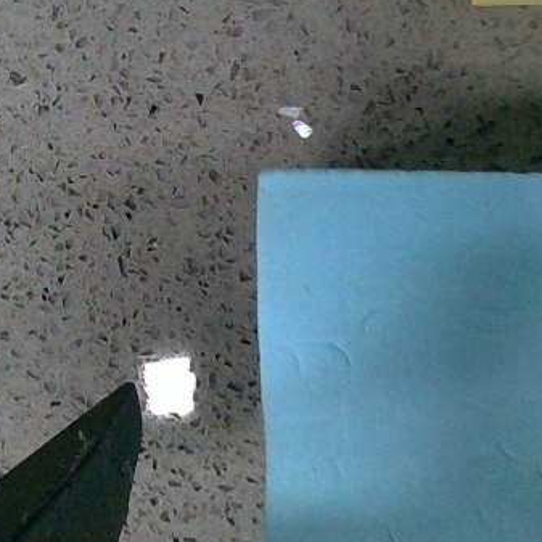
Input: What's the spacing between the jaw tips and the blue block at (491, 394), in centimetres? Leave out the unit.
Output: 2.9
